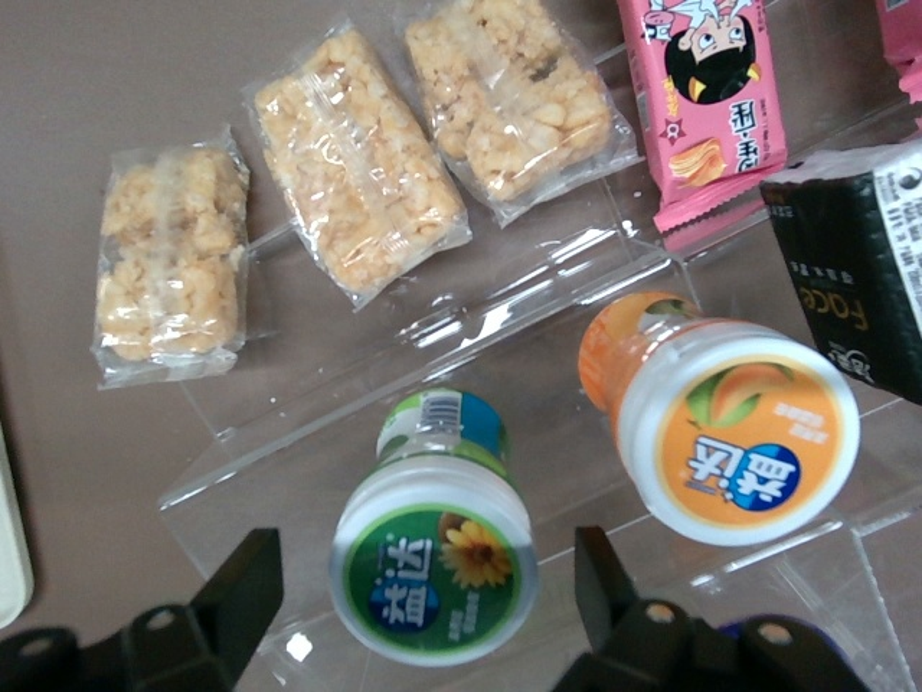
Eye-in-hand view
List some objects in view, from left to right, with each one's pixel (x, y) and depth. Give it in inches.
- wrapped rice cracker snack: [172, 286]; 9.6 in
- wrapped rice cracker snack: [370, 199]; 9.5 in
- clear plastic tray: [503, 316]; 11.2 in
- wrapped rice cracker snack: [513, 105]; 9.0 in
- white plastic object: [686, 358]; 5.2 in
- pink snack package: [703, 74]; 8.2 in
- orange gum bottle: [728, 431]; 5.1 in
- black snack package: [847, 225]; 6.0 in

